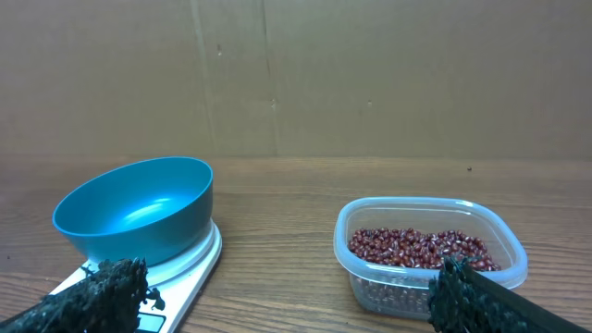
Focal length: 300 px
Prompt: Could you estimate how far the surface at x=527, y=216 is from the camera?
Options: 40.4 centimetres | 20.4 centimetres
Response: 40.4 centimetres

Prompt: Compare the depth of the surface at x=284, y=290 and the surface at x=417, y=77; which is closer to the camera?
Options: the surface at x=417, y=77 | the surface at x=284, y=290
Response: the surface at x=284, y=290

Prompt: How far is the surface at x=196, y=225 located from the surface at x=284, y=290?
Options: 11.9 centimetres | 5.6 centimetres
Response: 11.9 centimetres

Prompt: If you measured from the camera, would the surface at x=339, y=185 or the surface at x=196, y=225 be closer?
Options: the surface at x=196, y=225 | the surface at x=339, y=185
Response: the surface at x=196, y=225

Prompt: Estimate, in the real 3D scene, the distance from the surface at x=473, y=14 to the surface at x=417, y=77.
Options: 12.4 centimetres | 22.8 centimetres | 3.7 centimetres | 6.8 centimetres
Response: 12.4 centimetres

Prompt: Give the 3D distance separating the surface at x=55, y=252 and the surface at x=339, y=185.
Options: 43.3 centimetres | 21.1 centimetres
Response: 43.3 centimetres

Prompt: Does the surface at x=473, y=14 or the surface at x=55, y=252 sit farther from the camera?
Options: the surface at x=55, y=252 | the surface at x=473, y=14
Response: the surface at x=473, y=14

